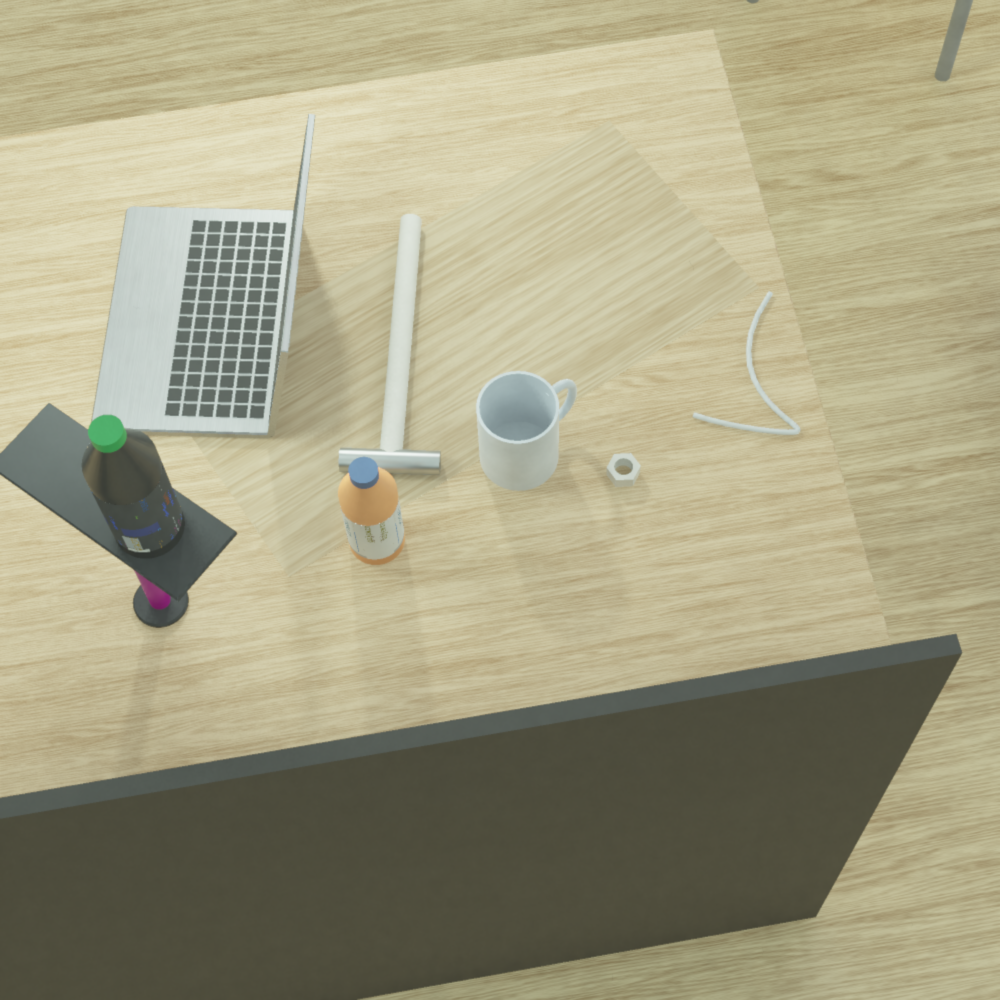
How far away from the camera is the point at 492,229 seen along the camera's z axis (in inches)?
84.48

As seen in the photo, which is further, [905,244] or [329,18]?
[329,18]

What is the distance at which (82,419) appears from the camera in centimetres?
204.4

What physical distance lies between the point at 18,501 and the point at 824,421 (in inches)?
35.21

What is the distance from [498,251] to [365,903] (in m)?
0.777

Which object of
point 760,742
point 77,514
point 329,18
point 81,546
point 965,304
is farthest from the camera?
point 329,18

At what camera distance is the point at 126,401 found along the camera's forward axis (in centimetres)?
203.9

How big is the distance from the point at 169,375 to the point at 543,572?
48.4 cm

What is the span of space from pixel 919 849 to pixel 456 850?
94.5 cm

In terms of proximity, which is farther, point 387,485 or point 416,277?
point 416,277

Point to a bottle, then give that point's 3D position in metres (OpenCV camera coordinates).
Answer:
[132, 488], at (-0.317, -0.010, 1.569)

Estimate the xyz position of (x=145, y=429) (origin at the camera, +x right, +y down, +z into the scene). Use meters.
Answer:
(-0.394, -0.078, 2.023)

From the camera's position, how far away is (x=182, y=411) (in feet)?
6.662

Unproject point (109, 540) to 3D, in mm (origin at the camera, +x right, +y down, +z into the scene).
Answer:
(-364, 38, 1697)

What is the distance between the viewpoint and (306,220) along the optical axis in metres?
2.158

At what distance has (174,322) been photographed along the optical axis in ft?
6.838

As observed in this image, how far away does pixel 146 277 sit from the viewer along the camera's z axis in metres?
2.112

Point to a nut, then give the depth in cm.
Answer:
(624,461), 199.4 cm

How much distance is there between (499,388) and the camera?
1949 mm
